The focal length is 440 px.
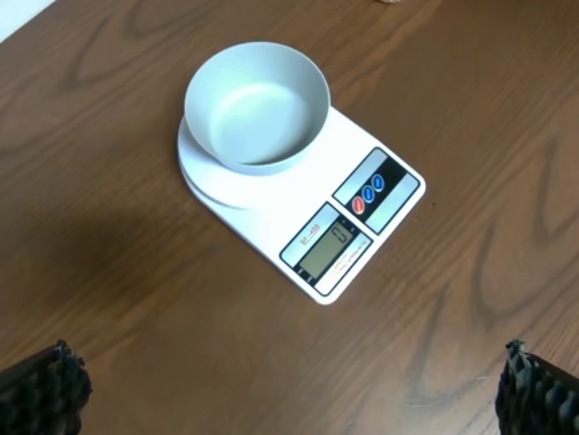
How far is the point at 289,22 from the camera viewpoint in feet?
1.62

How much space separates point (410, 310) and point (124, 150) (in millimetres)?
318

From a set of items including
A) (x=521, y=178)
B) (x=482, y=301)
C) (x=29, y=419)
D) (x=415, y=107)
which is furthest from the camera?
(x=415, y=107)

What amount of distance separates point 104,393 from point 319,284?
204 mm

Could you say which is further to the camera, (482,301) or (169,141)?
(169,141)

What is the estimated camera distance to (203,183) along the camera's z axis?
0.39 m

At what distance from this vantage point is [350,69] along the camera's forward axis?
47.1cm

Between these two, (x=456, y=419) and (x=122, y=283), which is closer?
(x=456, y=419)

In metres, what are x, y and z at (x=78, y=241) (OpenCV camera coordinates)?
(-0.199, 0.022, 0.414)

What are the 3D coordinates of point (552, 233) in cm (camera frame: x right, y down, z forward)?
(24.6, 1.5, 40.4)

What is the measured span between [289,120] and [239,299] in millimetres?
168

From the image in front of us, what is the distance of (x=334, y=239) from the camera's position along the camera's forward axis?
38.9 cm

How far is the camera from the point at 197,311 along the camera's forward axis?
0.39 m

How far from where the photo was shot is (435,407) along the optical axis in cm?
35.7

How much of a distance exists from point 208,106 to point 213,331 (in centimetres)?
19.9

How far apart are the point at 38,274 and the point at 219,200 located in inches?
7.22

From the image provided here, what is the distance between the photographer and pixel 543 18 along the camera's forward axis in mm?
488

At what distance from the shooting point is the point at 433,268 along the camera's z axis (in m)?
0.40

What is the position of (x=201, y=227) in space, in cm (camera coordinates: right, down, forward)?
(-8.3, 1.0, 41.5)

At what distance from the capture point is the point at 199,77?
371 millimetres

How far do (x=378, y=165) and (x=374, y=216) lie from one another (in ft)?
0.17

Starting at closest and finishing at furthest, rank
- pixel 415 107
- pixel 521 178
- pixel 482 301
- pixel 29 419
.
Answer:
1. pixel 29 419
2. pixel 482 301
3. pixel 521 178
4. pixel 415 107

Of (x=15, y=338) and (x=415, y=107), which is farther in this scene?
(x=415, y=107)
